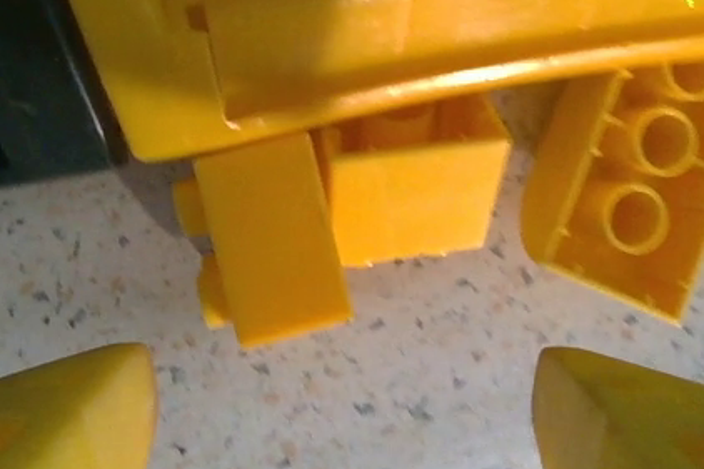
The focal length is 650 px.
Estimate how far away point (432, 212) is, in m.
0.118
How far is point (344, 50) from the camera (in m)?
0.096
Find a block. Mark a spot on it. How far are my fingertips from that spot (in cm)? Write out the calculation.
Where the fingertips would meet: pixel (342, 381), depth ≈ 9.3 cm
Block: pixel (416, 186), depth ≈ 11.2 cm
Forward = object depth − fingertip depth = 11.2 − 9.3 = 1.9 cm
Right of the fingertips ≈ 1.3 cm
Down from the fingertips ≈ -2.7 cm
Distance = √(forward² + right² + down²) = √(1.9² + 1.3² + (-2.7)²) = 3.5 cm
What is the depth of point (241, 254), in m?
0.103
